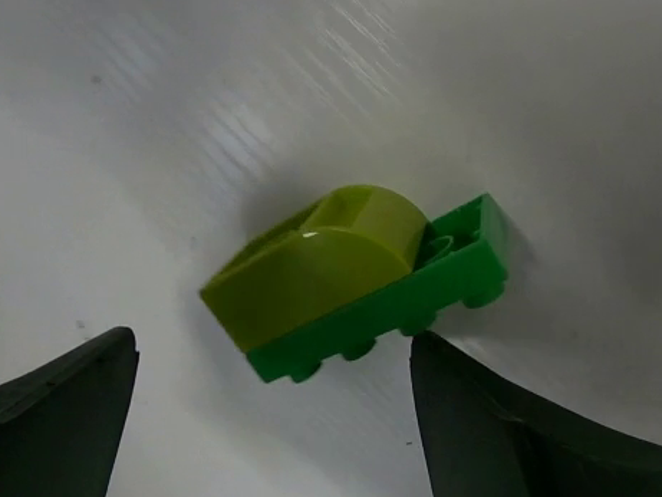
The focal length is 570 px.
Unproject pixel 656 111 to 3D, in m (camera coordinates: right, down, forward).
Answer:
(0.067, -0.028, 0.121)

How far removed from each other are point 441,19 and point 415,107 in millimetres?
19

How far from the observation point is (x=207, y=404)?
7.28 inches

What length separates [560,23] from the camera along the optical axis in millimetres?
119

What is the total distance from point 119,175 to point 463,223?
0.096m

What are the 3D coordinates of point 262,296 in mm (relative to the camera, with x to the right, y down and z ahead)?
(-16, 11, 125)

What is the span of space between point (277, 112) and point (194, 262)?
0.052 meters

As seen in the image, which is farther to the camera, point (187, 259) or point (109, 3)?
point (187, 259)

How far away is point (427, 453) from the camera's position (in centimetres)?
13.0

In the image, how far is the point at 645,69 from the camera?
0.388ft

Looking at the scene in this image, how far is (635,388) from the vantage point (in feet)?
0.477

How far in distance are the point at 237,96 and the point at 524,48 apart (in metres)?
0.067

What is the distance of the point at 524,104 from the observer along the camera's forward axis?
12.6 centimetres

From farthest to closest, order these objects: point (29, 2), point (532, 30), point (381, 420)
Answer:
point (381, 420), point (29, 2), point (532, 30)

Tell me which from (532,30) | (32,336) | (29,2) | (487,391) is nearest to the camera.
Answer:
(487,391)

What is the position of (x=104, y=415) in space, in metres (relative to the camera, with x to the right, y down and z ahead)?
(-0.051, 0.038, 0.122)

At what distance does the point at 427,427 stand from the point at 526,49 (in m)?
0.085

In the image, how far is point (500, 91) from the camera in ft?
0.414

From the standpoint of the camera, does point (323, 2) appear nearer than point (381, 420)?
Yes

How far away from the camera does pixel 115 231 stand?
6.56 inches

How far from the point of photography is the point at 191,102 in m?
0.145

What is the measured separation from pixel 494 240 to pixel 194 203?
0.082m

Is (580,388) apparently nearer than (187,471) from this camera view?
Yes
